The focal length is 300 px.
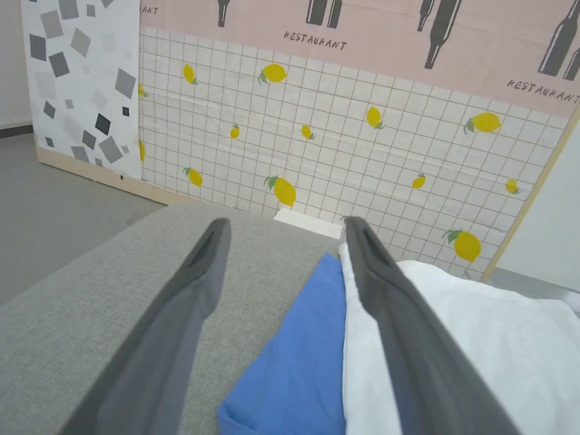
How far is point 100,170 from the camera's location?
4.034 feet

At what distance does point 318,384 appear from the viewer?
0.838 ft

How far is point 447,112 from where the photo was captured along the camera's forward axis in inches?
32.40

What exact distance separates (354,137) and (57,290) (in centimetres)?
82.3

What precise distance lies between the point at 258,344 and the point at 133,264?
7.19 inches

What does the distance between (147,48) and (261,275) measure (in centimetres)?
97.0

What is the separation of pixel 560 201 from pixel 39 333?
1.36m

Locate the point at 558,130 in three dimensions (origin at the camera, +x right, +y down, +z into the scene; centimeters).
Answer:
(70.2, -22.8, 77.6)

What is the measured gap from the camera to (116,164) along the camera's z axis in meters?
1.19

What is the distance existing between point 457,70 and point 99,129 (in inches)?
49.49

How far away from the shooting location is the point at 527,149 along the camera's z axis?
810 millimetres

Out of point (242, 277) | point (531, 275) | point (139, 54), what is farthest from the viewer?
point (531, 275)

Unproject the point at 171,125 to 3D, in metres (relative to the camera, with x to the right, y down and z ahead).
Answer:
(-0.432, -0.335, 1.048)

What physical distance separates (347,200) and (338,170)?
108 millimetres

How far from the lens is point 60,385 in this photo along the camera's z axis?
215mm

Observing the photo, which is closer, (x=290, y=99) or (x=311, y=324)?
(x=311, y=324)

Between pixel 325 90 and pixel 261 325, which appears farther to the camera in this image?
pixel 325 90

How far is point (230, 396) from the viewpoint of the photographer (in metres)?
0.23

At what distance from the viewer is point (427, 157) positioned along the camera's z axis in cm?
88.3

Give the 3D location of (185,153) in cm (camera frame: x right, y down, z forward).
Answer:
(-38.9, -23.9, 108.3)

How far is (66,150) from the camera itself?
4.058 feet

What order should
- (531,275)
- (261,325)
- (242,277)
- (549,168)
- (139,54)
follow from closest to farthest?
(261,325)
(242,277)
(549,168)
(139,54)
(531,275)

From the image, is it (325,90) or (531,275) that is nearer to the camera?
(325,90)
